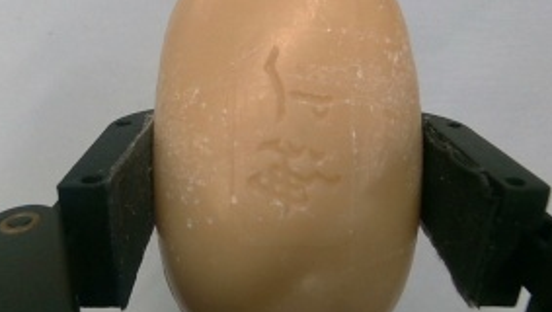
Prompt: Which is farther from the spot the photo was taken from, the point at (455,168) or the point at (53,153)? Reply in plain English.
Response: The point at (53,153) lies farther out.

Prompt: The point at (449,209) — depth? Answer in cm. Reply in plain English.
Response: Close to 9.0 cm.

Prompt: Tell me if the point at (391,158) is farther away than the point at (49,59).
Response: no

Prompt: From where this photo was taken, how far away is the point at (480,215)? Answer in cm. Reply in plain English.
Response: Around 7.9 cm.

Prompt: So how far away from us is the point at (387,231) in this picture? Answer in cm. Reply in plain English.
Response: Around 8.7 cm.

